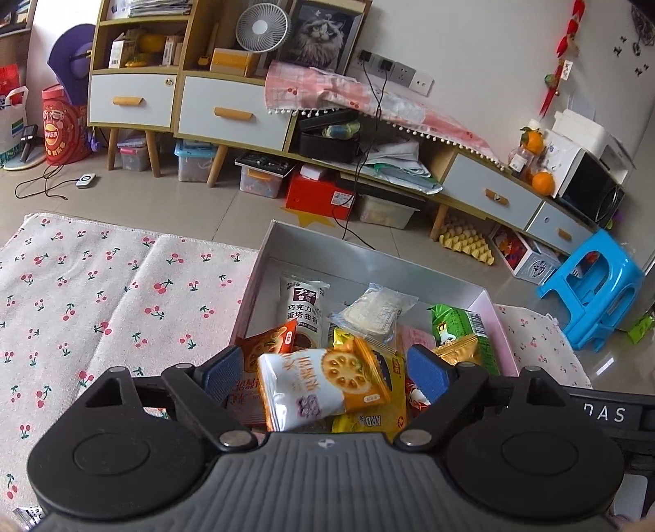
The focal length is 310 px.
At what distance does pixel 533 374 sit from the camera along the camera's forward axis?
7.9 cm

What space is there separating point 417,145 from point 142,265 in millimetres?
939

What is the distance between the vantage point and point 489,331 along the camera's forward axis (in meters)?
0.285

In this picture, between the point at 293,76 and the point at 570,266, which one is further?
the point at 570,266

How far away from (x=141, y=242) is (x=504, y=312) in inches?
17.95

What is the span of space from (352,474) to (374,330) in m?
0.167

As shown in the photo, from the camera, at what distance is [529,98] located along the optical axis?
0.924m

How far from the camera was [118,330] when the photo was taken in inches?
7.56

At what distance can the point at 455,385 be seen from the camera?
83 mm

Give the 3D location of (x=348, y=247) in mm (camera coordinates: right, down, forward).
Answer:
(23, -29, 289)

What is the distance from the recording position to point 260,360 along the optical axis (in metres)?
0.172

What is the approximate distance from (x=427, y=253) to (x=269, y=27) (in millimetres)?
952

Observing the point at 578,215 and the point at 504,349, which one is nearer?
the point at 504,349

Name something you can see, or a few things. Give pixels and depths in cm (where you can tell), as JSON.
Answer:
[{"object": "yellow pack", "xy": [368, 419], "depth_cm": 16.1}, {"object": "box", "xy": [269, 245]}, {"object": "white pouch", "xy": [304, 305], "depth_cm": 22.7}, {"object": "biscuit pack", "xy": [323, 385], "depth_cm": 15.9}]

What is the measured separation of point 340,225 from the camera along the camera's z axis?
102.5 cm

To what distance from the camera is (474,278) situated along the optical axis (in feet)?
3.475

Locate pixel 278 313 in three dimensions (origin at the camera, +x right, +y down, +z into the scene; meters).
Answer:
(-0.039, 0.029, 0.253)

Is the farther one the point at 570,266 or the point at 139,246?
the point at 570,266
